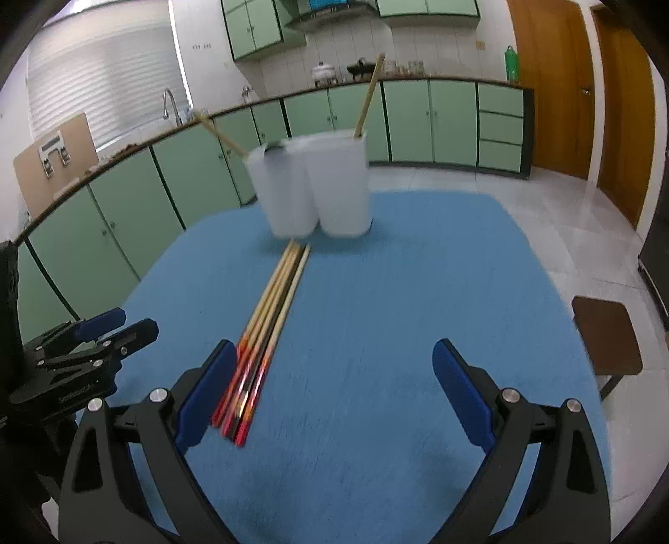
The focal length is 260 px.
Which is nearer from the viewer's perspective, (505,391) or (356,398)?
(505,391)

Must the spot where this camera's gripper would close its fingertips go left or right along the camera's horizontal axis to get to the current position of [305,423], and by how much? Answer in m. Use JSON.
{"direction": "left", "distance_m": 0.022}

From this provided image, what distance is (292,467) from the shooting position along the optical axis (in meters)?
0.131

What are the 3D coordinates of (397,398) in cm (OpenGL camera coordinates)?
(4.3, -8.6, -16.0)

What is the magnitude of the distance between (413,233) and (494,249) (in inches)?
4.05

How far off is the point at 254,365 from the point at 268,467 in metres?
0.086

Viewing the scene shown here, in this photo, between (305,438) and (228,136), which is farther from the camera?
(228,136)

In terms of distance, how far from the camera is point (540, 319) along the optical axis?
0.576ft

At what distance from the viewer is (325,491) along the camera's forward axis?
4.56 inches

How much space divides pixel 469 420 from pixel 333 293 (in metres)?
0.191

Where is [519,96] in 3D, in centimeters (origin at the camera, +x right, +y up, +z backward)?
(131.6, 126.8, -112.6)

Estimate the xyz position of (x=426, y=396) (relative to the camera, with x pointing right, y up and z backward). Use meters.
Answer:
(0.063, -0.085, -0.156)

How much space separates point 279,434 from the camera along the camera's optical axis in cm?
15.1

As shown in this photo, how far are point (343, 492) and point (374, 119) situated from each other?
2.169 metres

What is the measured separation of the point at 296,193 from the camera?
0.300m

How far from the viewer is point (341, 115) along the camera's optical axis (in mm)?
1841

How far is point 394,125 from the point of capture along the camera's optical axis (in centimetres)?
174.2

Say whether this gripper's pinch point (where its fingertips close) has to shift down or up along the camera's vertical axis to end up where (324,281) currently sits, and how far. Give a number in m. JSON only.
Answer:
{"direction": "up", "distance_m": 0.029}

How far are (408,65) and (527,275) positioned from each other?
2.076m

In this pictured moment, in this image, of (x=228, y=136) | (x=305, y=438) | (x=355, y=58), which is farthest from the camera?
(x=355, y=58)

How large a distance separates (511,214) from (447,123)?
0.876 meters

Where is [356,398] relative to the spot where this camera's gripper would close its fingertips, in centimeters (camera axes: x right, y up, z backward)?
(1.3, -5.1, -3.7)

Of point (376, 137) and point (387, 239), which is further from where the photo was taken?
point (376, 137)

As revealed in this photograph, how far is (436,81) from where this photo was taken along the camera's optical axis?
1358 mm

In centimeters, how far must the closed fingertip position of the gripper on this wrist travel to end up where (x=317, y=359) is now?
7.6

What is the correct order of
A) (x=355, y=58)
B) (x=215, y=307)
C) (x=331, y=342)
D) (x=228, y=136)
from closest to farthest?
(x=331, y=342), (x=215, y=307), (x=228, y=136), (x=355, y=58)

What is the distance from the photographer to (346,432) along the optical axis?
0.482 feet
